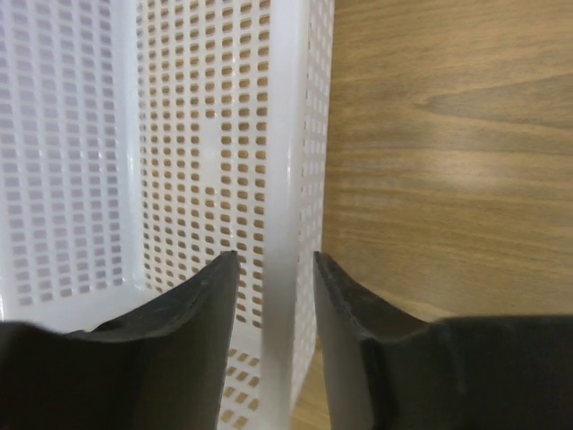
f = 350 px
[request] Report the depth value at the surface at (x=260, y=131). Use cm.
[reply] The z-distance from the camera to the surface at (x=260, y=131) is 23.5 centimetres.
[request] Which object, the surface at (x=557, y=195) or the surface at (x=369, y=85), has more distance to the camera?
[reply] Comparing how far the surface at (x=557, y=195) and the surface at (x=369, y=85) are from the camera, the farther is the surface at (x=369, y=85).
[request] What depth would a depth sensor at the camera report for the surface at (x=517, y=94), in cm?
[reply] In this image, the depth of the surface at (x=517, y=94) is roughly 16.3 centimetres.
[request] Depth estimate for the surface at (x=294, y=175), please. Use cm.
[reply] Along the camera's viewing axis, the surface at (x=294, y=175) is 12.0 centimetres out.
[request] i need the depth for the surface at (x=333, y=91)
Use cm.
[reply] Measured from the camera, the surface at (x=333, y=91) is 21.1 centimetres away.
[request] So is the surface at (x=226, y=68) further from the camera than 15 centimetres, would you say?
[reply] yes
